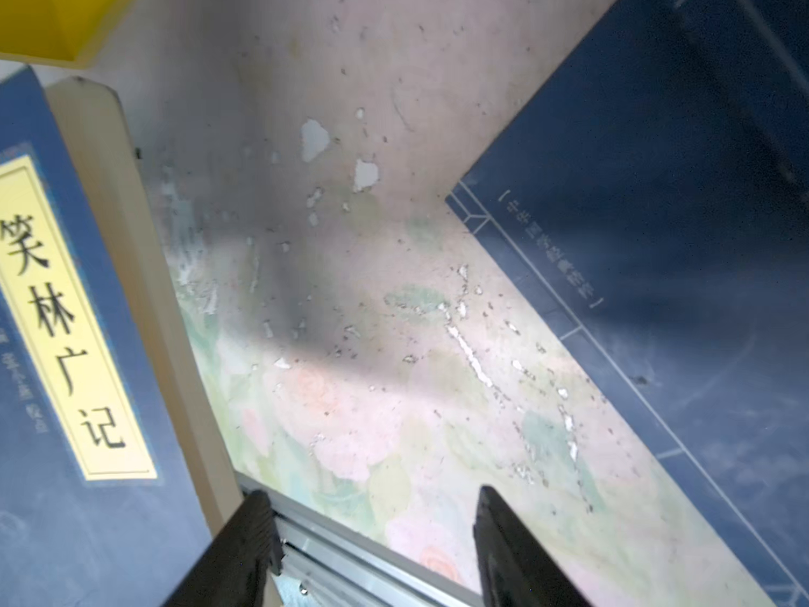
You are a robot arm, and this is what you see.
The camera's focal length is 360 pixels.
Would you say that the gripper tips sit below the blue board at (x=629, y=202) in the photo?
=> yes
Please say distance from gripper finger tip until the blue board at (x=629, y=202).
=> 11.3 cm
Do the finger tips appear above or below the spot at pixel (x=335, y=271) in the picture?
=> below
